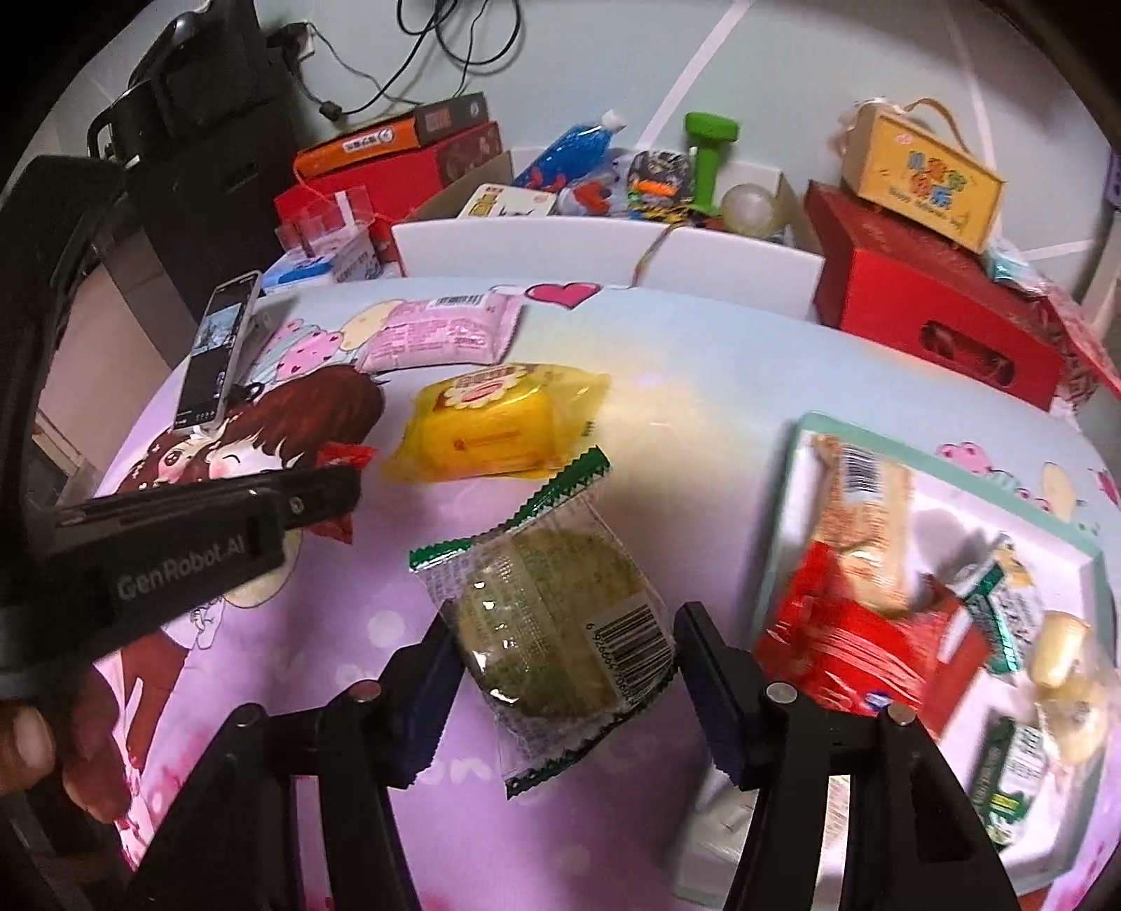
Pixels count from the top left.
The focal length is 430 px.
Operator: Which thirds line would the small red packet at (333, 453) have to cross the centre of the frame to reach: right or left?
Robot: Right.
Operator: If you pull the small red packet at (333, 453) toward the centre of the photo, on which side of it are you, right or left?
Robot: Right.
